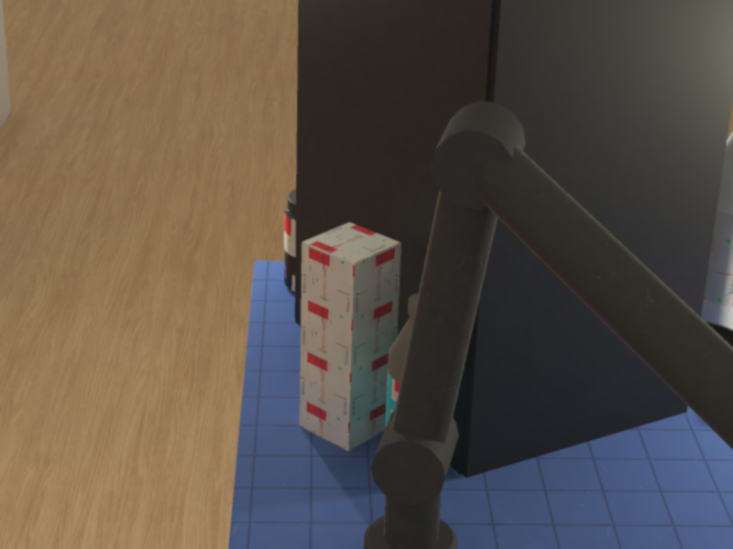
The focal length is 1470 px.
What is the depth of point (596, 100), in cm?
128.8
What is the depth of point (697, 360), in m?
0.938
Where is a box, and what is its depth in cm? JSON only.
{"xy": [347, 332], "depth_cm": 137.8}
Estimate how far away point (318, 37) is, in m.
1.486
